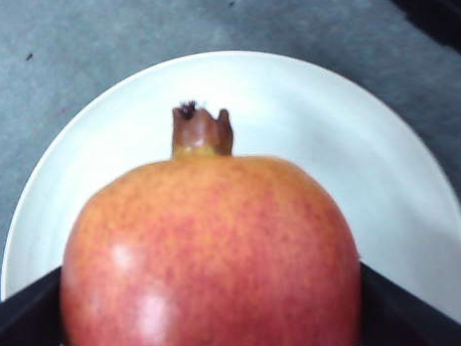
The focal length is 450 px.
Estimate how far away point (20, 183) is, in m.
0.246
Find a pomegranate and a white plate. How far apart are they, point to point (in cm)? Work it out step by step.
Pomegranate: pixel (211, 271), depth ~ 8.3 cm
White plate: pixel (298, 112), depth ~ 21.1 cm
Offset in the image plane ~ 6.2 cm
Depth offset = 21.1 - 8.3 = 12.8 cm
Total distance = sqrt(offset in the image plane**2 + depth offset**2) = sqrt(6.2**2 + 12.8**2) = 14.2 cm
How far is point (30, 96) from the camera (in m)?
0.256
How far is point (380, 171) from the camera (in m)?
0.195
